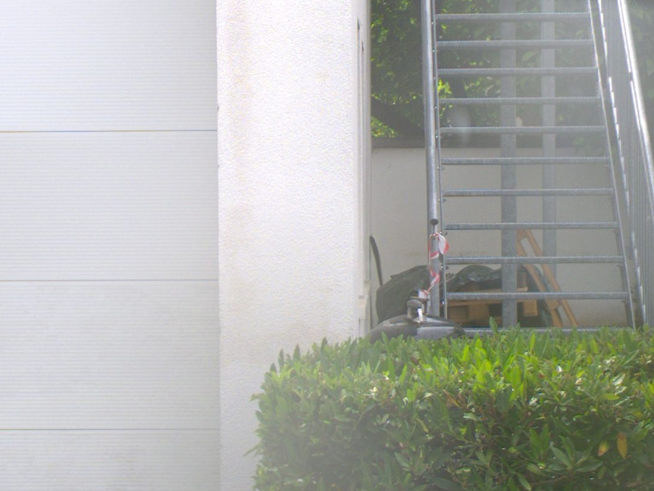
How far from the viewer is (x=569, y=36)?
16393 millimetres

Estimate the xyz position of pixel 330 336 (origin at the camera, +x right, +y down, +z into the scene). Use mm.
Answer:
(11, 339, 7768)

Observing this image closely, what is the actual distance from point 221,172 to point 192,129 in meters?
0.21

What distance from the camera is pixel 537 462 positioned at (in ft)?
19.2

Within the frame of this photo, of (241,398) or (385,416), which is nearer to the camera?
(385,416)

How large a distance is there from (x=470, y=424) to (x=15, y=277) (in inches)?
126

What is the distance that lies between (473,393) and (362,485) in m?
0.41

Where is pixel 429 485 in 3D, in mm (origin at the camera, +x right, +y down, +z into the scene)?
(285, 660, 5780)

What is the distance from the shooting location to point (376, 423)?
580 cm

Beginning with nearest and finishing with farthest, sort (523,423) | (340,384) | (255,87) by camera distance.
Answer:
(523,423), (340,384), (255,87)

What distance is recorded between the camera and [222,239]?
8500mm

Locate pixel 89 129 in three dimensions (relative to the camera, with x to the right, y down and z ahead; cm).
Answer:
(-97, -47, 853)

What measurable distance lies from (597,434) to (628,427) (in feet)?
0.28

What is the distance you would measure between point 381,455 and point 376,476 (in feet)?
0.21

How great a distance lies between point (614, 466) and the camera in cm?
576

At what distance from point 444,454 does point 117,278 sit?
2.98 meters

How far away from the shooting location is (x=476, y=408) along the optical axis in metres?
5.81

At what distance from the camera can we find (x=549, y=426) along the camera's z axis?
5.82 metres

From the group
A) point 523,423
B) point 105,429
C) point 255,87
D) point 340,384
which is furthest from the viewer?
point 105,429

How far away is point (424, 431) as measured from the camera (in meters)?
5.79

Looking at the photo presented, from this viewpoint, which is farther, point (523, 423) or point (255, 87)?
point (255, 87)

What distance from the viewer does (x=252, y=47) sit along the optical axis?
775 cm
